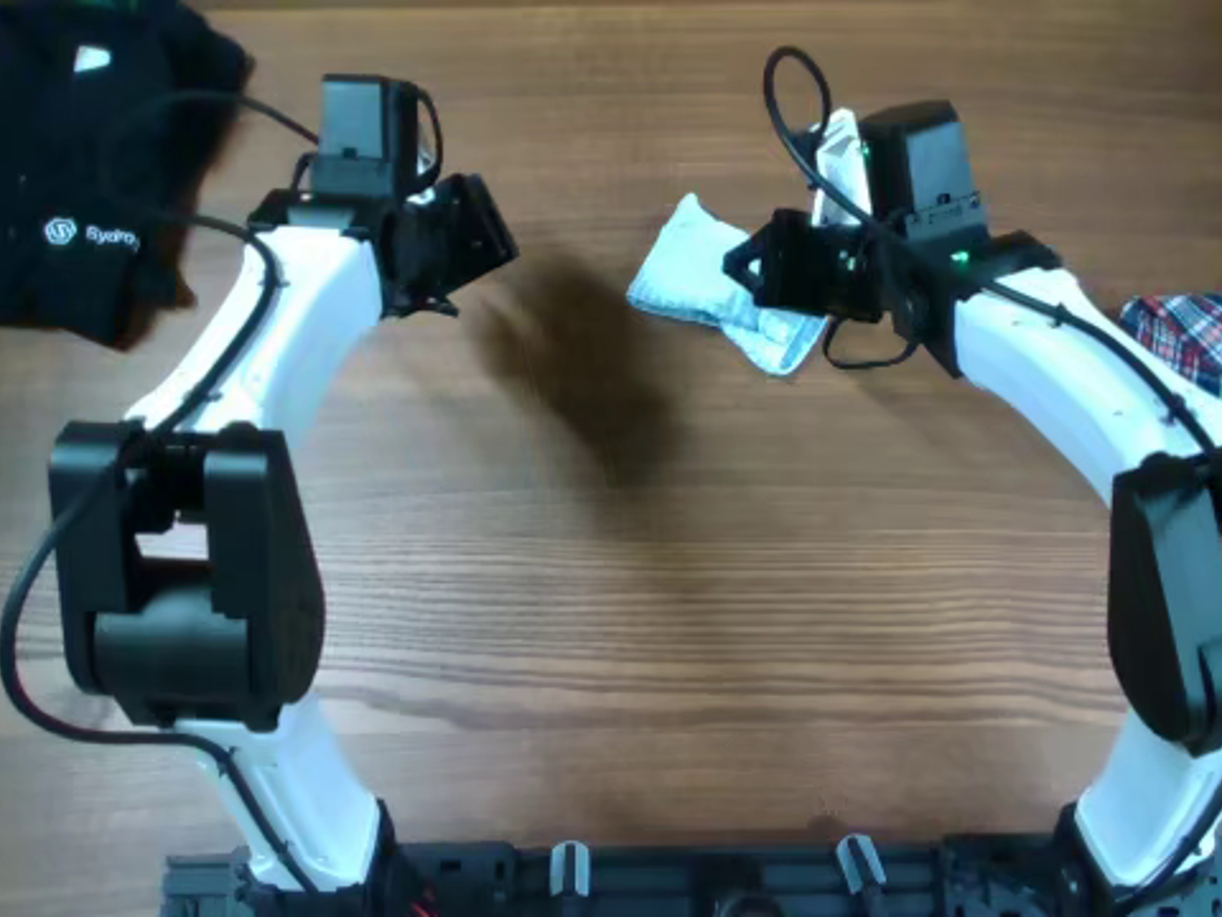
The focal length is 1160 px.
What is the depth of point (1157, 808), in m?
0.588
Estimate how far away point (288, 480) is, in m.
0.486
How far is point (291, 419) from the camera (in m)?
0.535
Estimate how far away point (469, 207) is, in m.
0.809
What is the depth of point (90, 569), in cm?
47.7
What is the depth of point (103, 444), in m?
0.473
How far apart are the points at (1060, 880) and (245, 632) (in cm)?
50.0
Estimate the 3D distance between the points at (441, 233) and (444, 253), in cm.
1.4
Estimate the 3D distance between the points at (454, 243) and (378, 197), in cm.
15.1
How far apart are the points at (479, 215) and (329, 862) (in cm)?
42.9
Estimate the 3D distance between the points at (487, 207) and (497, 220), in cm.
1.2
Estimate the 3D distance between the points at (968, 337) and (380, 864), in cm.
46.2
